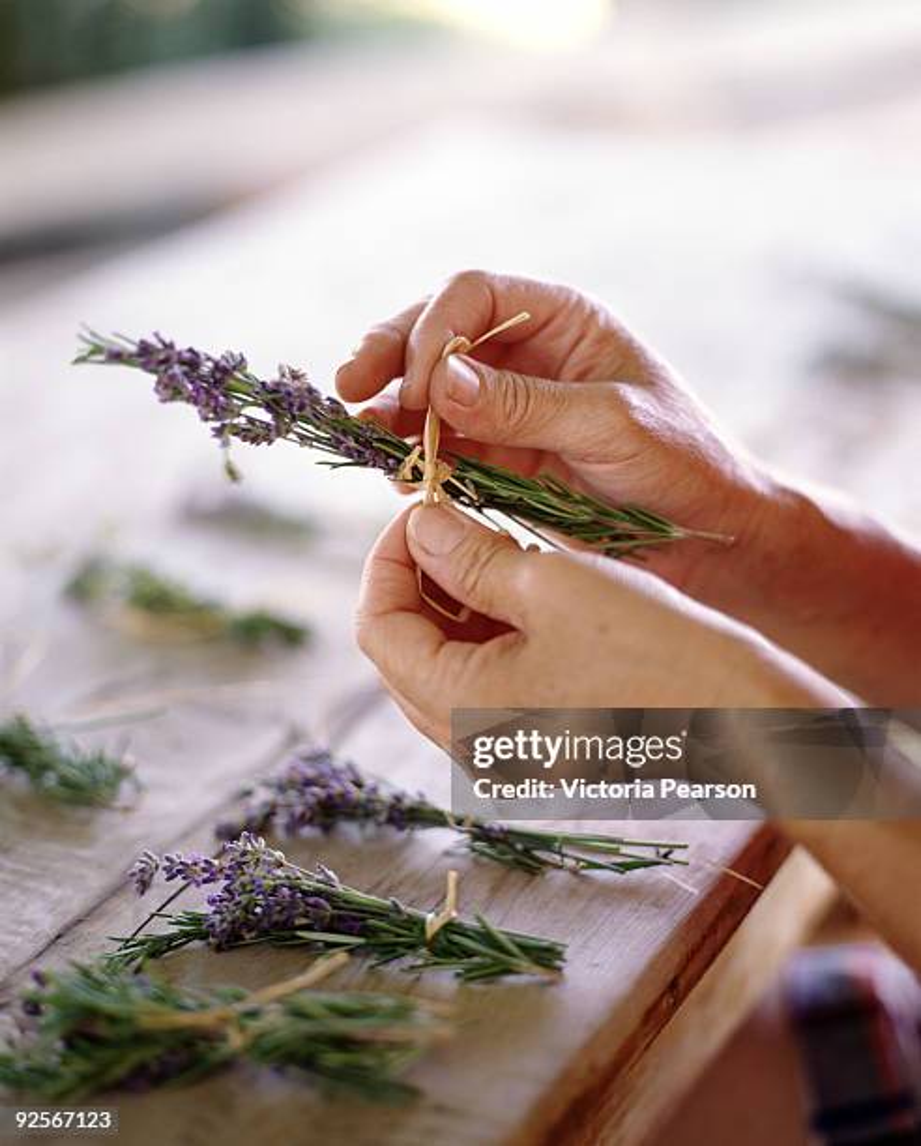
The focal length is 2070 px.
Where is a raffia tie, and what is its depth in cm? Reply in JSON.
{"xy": [431, 454], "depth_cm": 65.3}
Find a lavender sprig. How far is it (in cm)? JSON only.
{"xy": [362, 439], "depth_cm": 65.1}
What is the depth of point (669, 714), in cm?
62.1
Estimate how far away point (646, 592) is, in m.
0.618
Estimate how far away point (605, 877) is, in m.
0.647
